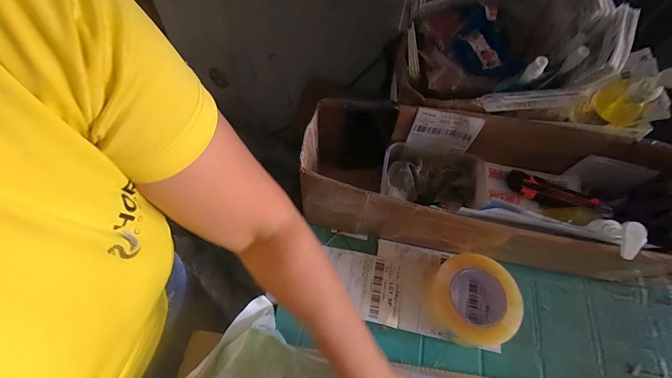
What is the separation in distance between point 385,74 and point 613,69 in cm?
47.5

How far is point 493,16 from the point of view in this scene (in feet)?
1.605

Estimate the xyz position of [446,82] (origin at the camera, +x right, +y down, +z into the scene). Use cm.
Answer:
(16.7, -16.2, 48.4)

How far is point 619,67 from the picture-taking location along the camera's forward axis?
15.74 inches

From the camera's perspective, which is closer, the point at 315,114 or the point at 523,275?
the point at 315,114

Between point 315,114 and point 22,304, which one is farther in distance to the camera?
point 315,114

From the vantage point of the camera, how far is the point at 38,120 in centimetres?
14.7

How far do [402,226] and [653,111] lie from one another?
445 millimetres

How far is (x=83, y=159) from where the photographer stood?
171mm

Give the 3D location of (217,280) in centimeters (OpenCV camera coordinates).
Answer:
(-30.9, 23.9, 83.5)

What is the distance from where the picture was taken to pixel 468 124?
1.590 feet

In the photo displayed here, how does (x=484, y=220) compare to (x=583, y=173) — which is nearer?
(x=484, y=220)

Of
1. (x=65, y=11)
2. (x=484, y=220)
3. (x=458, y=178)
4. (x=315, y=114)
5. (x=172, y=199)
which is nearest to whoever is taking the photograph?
(x=65, y=11)

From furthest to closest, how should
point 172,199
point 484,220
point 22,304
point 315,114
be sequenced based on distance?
point 315,114 > point 484,220 > point 172,199 > point 22,304

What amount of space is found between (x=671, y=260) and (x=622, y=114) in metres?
0.229

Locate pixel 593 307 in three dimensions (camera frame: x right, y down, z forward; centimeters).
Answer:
(40.7, 18.8, 50.5)

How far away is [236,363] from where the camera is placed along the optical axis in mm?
408

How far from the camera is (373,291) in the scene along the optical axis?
0.491 metres

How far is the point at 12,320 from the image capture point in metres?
0.158

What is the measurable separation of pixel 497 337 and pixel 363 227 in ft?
0.775

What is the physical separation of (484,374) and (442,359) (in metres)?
0.059

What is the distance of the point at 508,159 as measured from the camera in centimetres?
56.1

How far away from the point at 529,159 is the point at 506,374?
340mm
